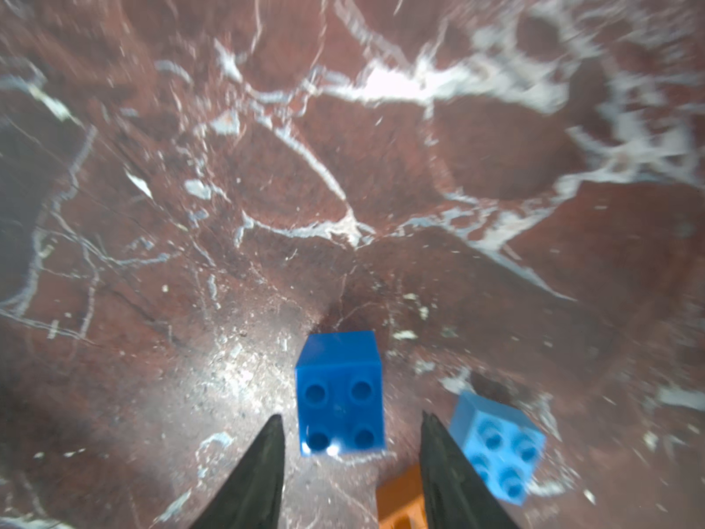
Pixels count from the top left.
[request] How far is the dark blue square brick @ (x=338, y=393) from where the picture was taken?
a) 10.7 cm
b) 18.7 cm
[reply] a
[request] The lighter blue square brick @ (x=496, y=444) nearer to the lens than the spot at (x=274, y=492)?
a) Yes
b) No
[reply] b
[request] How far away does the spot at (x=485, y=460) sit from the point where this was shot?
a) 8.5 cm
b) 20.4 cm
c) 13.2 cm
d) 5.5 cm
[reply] c
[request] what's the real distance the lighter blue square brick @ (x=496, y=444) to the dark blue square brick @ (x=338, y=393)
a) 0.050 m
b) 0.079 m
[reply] b
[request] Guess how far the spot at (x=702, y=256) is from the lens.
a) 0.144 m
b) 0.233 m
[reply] a
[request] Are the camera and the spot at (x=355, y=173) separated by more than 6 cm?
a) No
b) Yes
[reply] b
